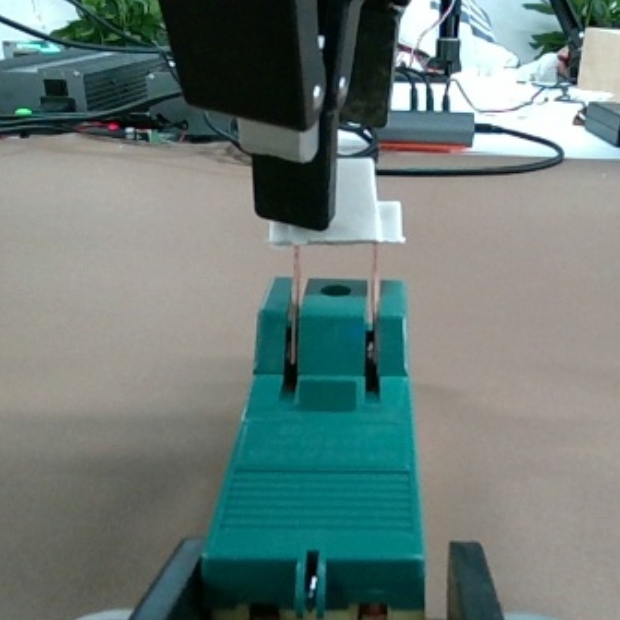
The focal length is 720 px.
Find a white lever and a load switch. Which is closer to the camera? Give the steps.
White lever: at (364, 218), depth ≈ 19.7 cm
Load switch: at (321, 480), depth ≈ 15.5 cm
Depths: 15.5 < 19.7
Closer: load switch
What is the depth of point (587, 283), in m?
0.352
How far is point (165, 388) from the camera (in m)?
0.249
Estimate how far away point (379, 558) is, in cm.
13.6
